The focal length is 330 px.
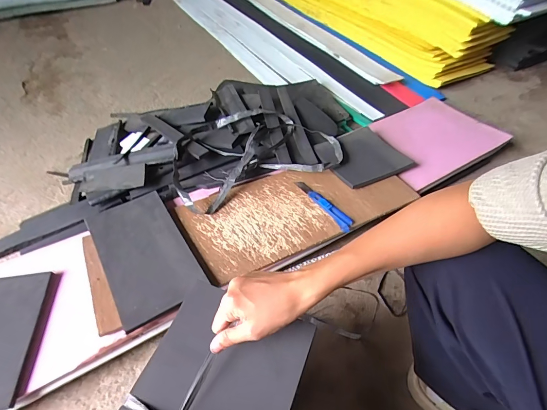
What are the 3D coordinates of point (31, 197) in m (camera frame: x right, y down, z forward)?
(-0.602, -0.019, 0.817)

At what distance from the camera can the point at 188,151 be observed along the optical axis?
78.3 centimetres

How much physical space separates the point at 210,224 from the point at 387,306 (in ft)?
1.308

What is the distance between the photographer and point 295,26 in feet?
4.929

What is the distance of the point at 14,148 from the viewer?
0.937 meters

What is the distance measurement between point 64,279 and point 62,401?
205mm

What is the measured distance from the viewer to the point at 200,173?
2.543ft

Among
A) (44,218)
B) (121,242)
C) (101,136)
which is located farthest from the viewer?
(101,136)

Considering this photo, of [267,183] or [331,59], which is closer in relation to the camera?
[267,183]

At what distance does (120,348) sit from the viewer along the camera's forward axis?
545 millimetres

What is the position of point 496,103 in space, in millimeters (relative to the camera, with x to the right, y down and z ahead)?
(782, -357, 1146)

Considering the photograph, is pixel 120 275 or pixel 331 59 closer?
pixel 120 275

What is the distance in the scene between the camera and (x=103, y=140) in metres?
0.918

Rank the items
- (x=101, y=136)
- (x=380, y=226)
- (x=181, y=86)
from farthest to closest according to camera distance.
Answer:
(x=181, y=86), (x=101, y=136), (x=380, y=226)

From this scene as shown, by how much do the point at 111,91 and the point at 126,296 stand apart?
857 millimetres

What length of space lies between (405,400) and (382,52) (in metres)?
1.303

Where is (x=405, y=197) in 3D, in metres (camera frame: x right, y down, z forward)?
(0.303, -0.016, 0.749)

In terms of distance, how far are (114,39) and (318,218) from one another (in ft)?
4.247

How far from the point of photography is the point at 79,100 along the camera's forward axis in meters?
1.107

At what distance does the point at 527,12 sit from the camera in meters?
0.979

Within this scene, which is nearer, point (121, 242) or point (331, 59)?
point (121, 242)

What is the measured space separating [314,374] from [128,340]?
1.063ft

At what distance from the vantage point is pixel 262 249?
0.655 metres
